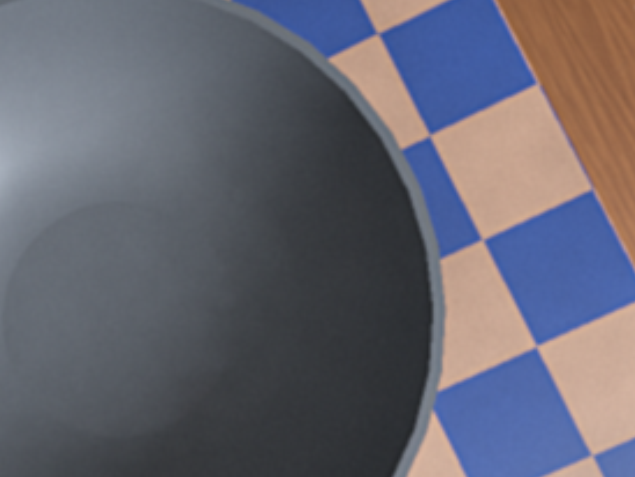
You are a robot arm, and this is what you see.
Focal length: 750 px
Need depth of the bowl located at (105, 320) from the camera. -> Estimated at 23.0 cm.
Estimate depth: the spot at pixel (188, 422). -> It's roughly 22.9 cm from the lens.
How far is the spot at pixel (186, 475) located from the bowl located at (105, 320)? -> Roughly 5.5 cm in a straight line.
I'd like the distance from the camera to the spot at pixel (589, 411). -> About 24.7 cm.
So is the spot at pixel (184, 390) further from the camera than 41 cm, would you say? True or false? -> false
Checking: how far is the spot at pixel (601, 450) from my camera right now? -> Depth: 24.6 cm.
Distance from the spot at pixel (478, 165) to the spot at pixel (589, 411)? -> My estimate is 8.3 cm.
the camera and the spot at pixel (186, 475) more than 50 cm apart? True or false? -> false
